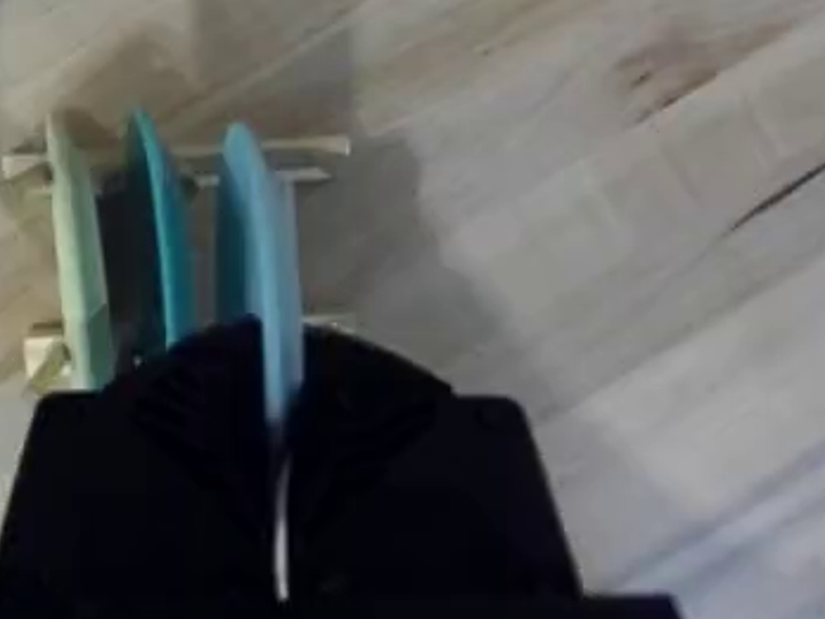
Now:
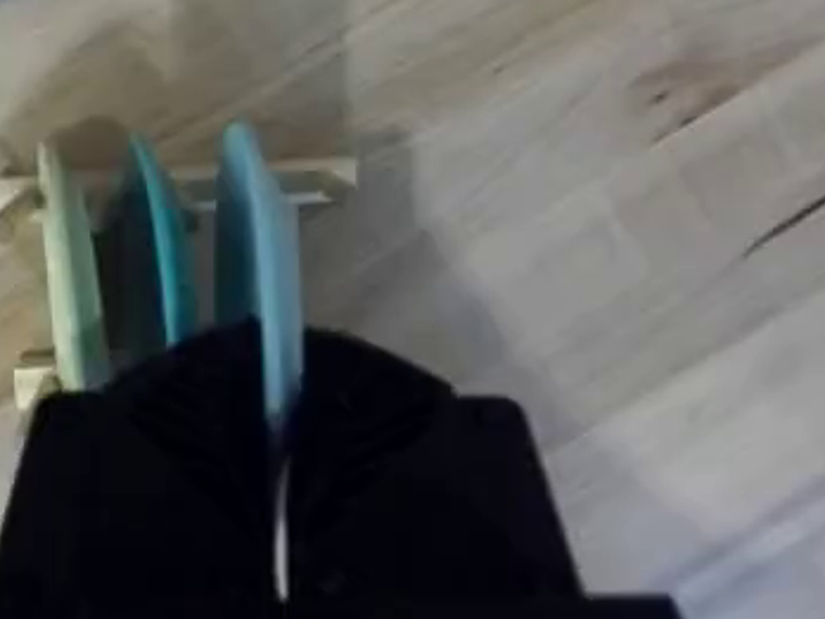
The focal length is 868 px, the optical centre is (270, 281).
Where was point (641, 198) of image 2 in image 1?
[627, 176]
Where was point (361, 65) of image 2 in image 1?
[355, 48]
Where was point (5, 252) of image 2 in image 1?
[16, 226]
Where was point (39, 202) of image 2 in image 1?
[47, 179]
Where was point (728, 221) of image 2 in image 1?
[713, 199]
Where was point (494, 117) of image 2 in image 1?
[483, 98]
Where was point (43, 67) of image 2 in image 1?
[53, 50]
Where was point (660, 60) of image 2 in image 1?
[643, 42]
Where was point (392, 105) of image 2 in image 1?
[385, 86]
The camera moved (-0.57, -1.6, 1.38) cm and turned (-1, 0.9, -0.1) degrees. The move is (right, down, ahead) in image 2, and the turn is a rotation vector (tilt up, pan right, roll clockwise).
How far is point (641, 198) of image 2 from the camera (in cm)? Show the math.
In image 1: (627, 176)
Lens distortion: small
With the camera's turn undone = (627, 176) rotated by (1, -0.9, 0.1) degrees = (612, 162)
Parallax in y = 162 - 198 = -36 px
Pixels from centre = 162 - 281 = -119 px
Depth = (focal length × move down - pixels from centre × move ahead) / parallax = (868 × (-1.6) - (-119) × 1.38) / (-36) = (-1388.8 - (-164.22)) / (-36) = -1224.58 / (-36) = 34.0 cm
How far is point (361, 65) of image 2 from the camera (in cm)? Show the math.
In image 1: (355, 48)
Lens distortion: small
With the camera's turn undone = (355, 48) rotated by (1, -0.9, 0.1) degrees = (342, 32)
Parallax in y = 32 - 65 = -33 px
Pixels from centre = 32 - 281 = -249 px
Depth = (focal length × move down - pixels from centre × move ahead) / parallax = (868 × (-1.6) - (-249) × 1.38) / (-33) = (-1388.8 - (-343.62)) / (-33) = -1045.18 / (-33) = 31.7 cm
